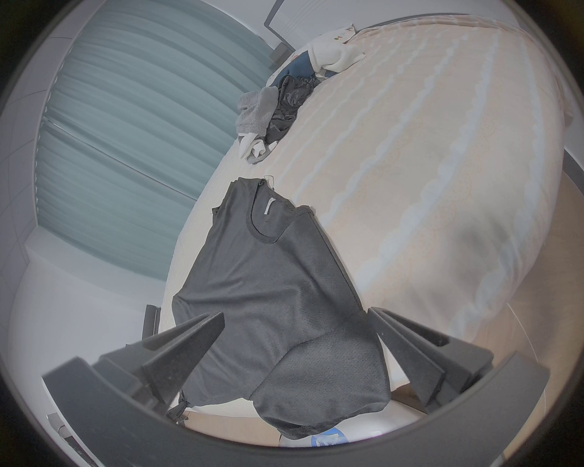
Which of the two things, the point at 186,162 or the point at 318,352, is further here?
the point at 186,162

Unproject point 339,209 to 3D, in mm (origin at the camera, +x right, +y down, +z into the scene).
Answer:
(51, -25, 163)

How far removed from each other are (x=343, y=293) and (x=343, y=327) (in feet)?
0.092

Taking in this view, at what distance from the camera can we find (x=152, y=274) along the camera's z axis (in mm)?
1929

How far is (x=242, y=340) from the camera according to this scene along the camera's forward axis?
0.189m

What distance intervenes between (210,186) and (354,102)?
1041 mm

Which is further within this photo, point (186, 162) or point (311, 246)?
point (186, 162)

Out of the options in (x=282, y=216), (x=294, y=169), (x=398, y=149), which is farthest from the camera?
(x=294, y=169)

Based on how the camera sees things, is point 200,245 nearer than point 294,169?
No

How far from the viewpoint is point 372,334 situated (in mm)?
95

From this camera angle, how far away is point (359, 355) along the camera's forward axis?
0.301 feet

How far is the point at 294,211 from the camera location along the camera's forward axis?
0.702 feet

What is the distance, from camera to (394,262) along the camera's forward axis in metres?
0.105

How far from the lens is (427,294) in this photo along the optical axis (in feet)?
0.270

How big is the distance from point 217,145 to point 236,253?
60.21 inches

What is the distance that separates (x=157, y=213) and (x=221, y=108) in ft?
4.427

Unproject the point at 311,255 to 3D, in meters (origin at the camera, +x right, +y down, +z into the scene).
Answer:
(0.021, 0.023, 0.162)

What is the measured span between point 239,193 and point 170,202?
66.45 inches

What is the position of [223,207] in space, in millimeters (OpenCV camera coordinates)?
(-197, -74, 429)

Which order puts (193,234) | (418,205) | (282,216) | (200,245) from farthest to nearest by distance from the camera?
1. (193,234)
2. (200,245)
3. (282,216)
4. (418,205)

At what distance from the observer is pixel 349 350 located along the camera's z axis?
9.8cm

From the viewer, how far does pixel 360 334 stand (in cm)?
10.0

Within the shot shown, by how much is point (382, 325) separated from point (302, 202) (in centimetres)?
17.3
